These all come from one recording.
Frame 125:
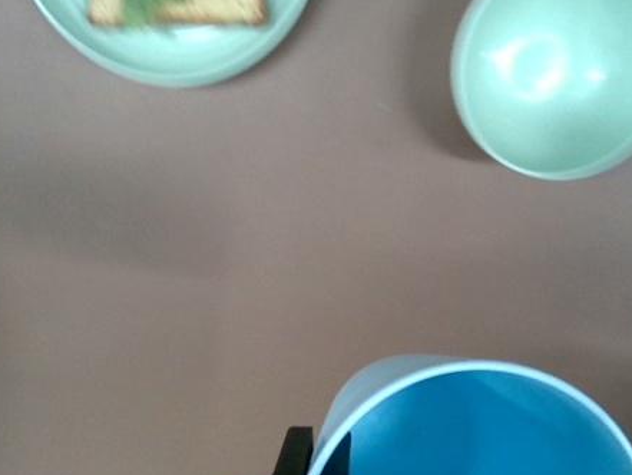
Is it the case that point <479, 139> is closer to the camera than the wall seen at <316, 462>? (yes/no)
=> no
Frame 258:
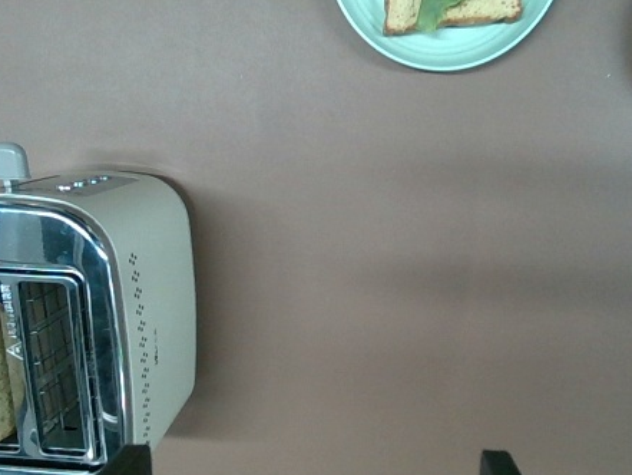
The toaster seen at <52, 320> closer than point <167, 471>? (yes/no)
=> yes
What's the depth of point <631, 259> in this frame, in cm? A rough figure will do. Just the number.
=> 52
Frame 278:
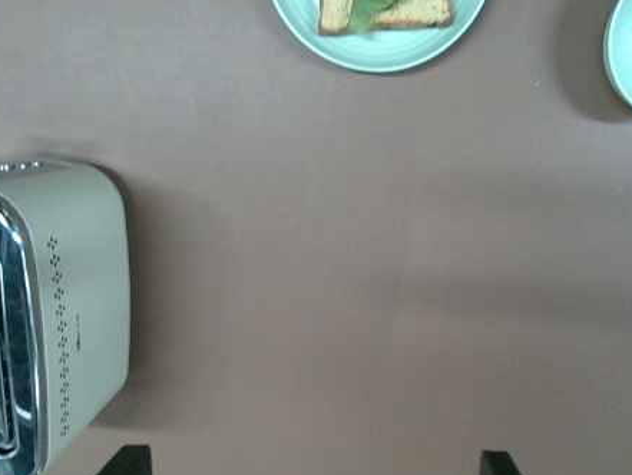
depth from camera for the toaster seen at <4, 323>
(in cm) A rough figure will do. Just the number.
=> 41
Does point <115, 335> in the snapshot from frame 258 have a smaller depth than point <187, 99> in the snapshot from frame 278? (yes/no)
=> yes
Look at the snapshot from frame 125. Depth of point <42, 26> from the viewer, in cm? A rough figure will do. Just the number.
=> 40
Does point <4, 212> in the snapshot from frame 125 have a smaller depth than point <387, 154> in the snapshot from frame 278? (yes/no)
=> yes
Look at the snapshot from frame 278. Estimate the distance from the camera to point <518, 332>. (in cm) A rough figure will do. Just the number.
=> 55
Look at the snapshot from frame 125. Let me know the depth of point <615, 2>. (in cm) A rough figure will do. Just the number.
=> 34
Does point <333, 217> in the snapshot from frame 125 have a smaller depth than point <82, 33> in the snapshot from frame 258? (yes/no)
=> yes
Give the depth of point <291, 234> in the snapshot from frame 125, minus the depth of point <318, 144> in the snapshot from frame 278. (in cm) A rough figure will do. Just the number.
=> -10
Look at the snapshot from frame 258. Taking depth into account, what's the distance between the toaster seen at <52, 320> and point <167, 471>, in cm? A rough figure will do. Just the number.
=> 29
